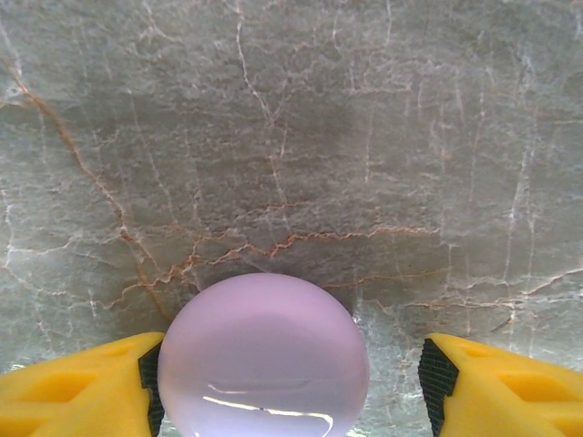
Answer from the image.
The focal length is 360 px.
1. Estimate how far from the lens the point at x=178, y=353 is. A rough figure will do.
8 cm
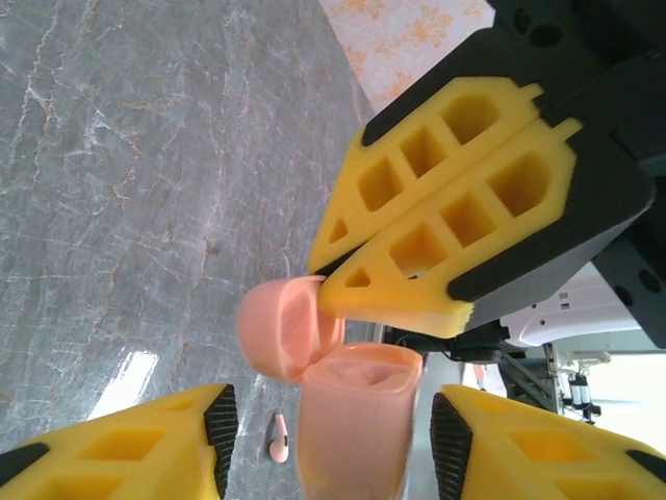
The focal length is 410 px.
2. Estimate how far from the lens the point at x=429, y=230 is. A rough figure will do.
9 cm
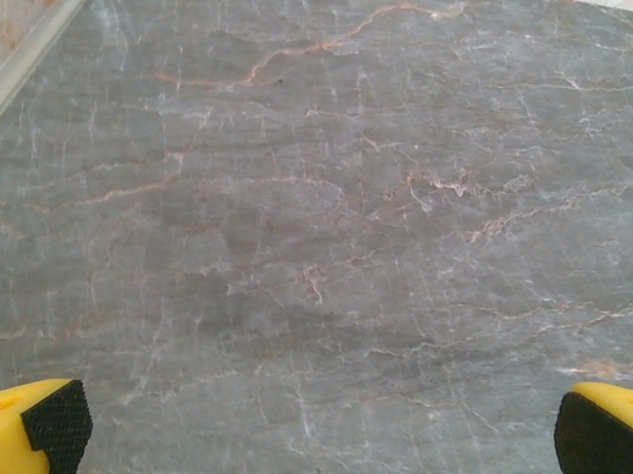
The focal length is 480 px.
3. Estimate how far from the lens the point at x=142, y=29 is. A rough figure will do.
35 cm
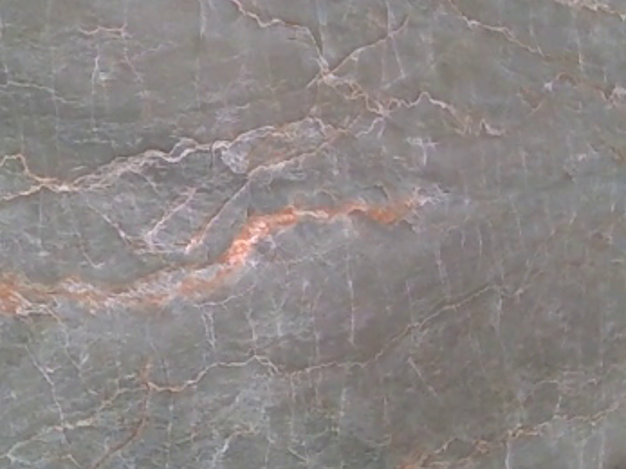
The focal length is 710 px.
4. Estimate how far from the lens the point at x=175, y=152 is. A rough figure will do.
21 cm
